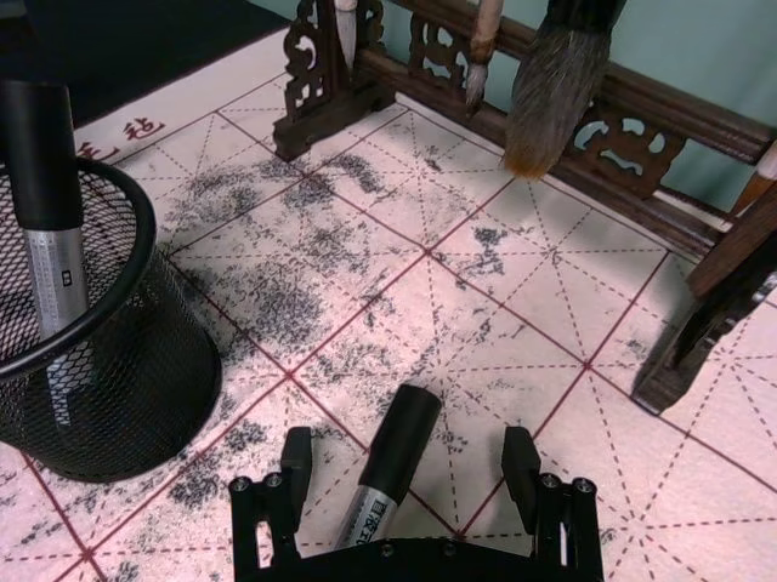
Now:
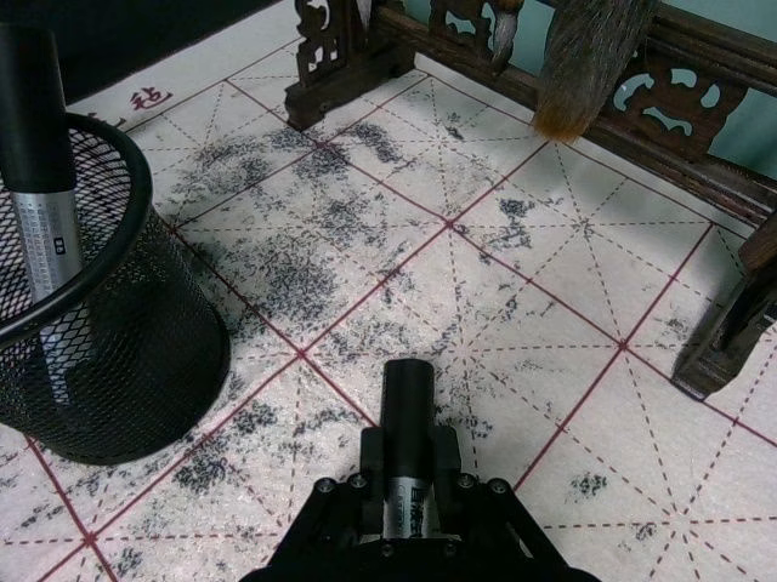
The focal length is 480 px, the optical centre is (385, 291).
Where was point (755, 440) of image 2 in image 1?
[704, 451]
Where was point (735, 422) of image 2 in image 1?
[687, 435]
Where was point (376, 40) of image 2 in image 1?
[359, 79]
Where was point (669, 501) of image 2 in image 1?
[627, 508]
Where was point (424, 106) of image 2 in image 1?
[404, 138]
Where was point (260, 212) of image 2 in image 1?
[249, 240]
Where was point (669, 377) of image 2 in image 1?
[629, 394]
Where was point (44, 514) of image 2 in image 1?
[43, 531]
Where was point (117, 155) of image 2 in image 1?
[122, 195]
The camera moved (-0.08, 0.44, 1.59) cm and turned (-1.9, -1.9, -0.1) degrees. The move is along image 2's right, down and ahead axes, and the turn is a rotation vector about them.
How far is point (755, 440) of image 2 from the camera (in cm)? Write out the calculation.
Match in image 1: (704, 451)
Lens distortion: small
With the camera's turn undone = (704, 451) rotated by (1.9, 1.9, 0.1) degrees = (724, 438)
Shift in x = 724 - 755 = -31 px
Pixels from centre = 724 - 385 = 339 px
Depth = (focal length * move right - pixels from centre * move ahead) / shift = (480 * (-0.08) - 339 * 1.59) / (-31) = (-38.4 - 539.01) / (-31) = -577.41 / (-31) = 18.6 cm
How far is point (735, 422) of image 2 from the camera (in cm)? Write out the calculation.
Match in image 1: (687, 435)
Lens distortion: small
With the camera's turn undone = (687, 435) rotated by (1.9, 1.9, 0.1) degrees = (706, 421)
Shift in x = 706 - 735 = -29 px
Pixels from centre = 706 - 385 = 321 px
Depth = (focal length * move right - pixels from centre * move ahead) / shift = (480 * (-0.08) - 321 * 1.59) / (-29) = (-38.4 - 510.39) / (-29) = -548.79 / (-29) = 18.9 cm
